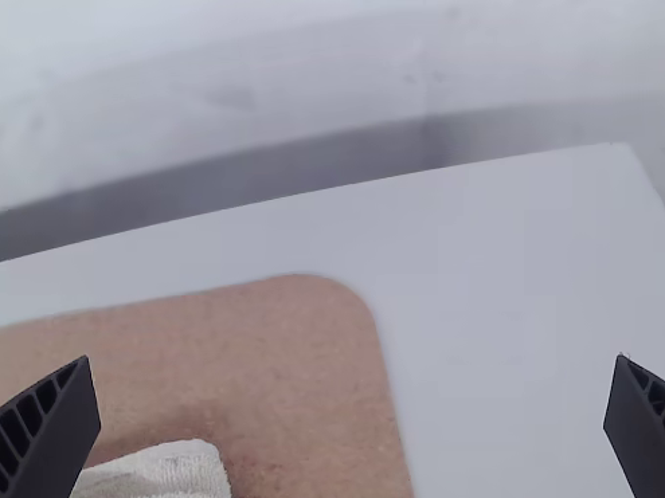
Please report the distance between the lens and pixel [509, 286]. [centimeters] 37.1 centimeters
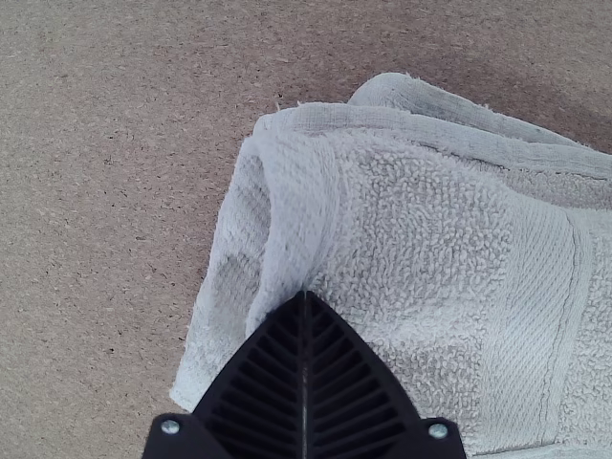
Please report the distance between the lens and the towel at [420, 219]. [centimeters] 14.7 centimeters
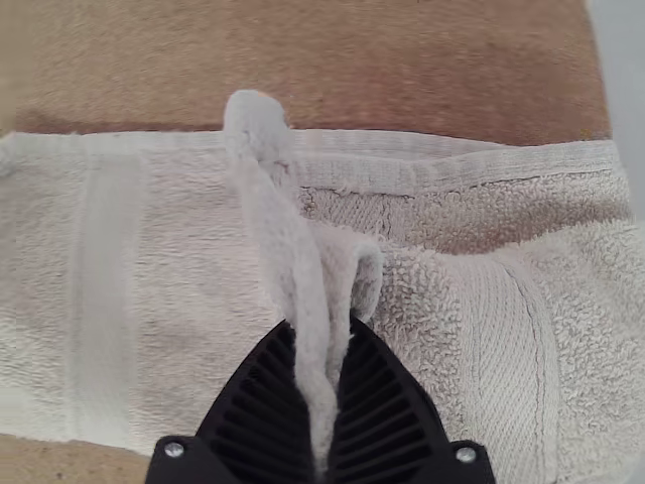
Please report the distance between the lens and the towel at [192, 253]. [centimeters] 18.6 centimeters
